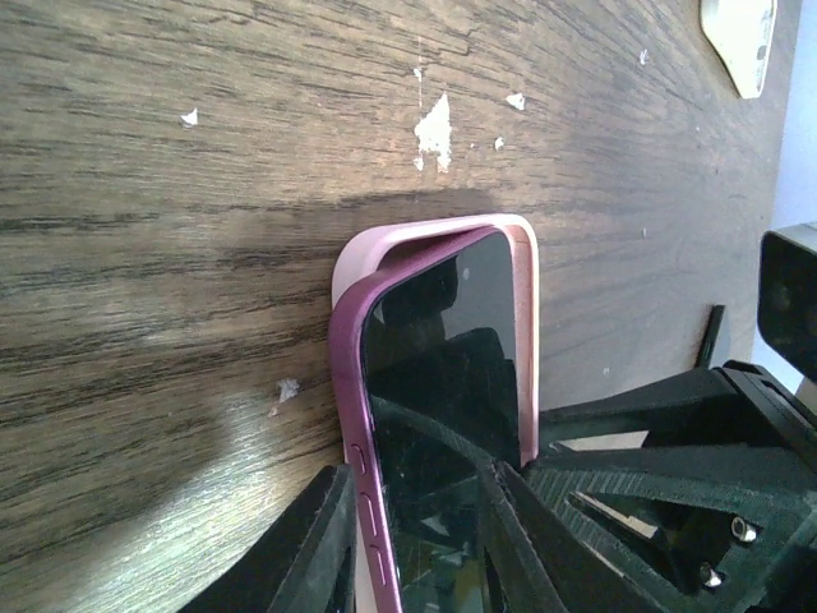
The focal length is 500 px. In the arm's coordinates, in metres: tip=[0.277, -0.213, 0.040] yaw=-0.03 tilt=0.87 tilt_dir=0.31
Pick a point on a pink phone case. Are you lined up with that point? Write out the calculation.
Pink phone case: pixel (367, 249)
Going straight down, the gripper lands at: (372, 472)
Offset right in the image: about 0.015 m
Offset up in the image: about 0.044 m
Image right, in the arm's axes = (cos(yaw), sin(yaw)) = (cos(-0.03), sin(-0.03)) = (1.000, -0.030)
Image up, in the arm's axes = (-sin(yaw), cos(yaw)) = (0.030, 1.000)
Move = offset right * image right + offset up * image up = 0.015 * (1.000, -0.030) + 0.044 * (0.030, 1.000) = (0.016, 0.044) m
New position = tip + move = (0.277, -0.213) + (0.016, 0.044) = (0.293, -0.169) m
Distance to move = sqrt(0.016^2 + 0.044^2) = 0.047 m
Lined up (within 0.02 m)? 0.047 >= 0.02, so no
